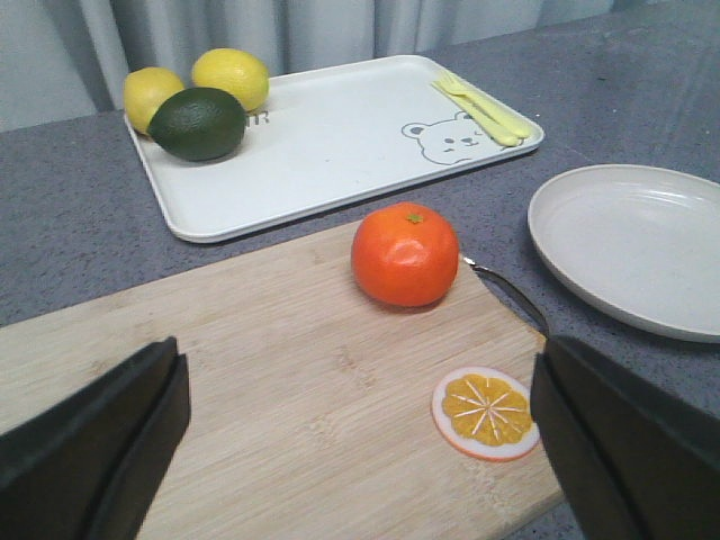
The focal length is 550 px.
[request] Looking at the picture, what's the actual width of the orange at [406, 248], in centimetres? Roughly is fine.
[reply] 7 centimetres, roughly.
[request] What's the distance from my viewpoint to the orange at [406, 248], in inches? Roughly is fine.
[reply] Somewhere near 13 inches.
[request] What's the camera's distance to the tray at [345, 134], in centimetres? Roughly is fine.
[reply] It's 58 centimetres away.
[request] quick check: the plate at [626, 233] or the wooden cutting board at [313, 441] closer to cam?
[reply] Should be the wooden cutting board.
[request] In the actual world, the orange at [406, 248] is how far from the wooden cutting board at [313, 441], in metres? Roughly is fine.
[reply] That's roughly 0.12 metres.
